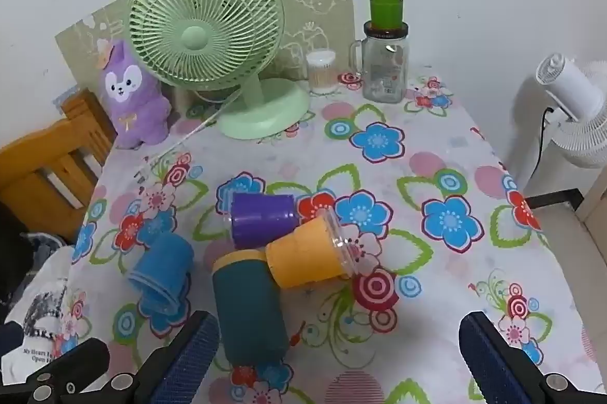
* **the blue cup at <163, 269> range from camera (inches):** 12.4
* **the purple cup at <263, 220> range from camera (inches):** 13.5
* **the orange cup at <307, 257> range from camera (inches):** 12.2
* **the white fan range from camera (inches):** 20.2
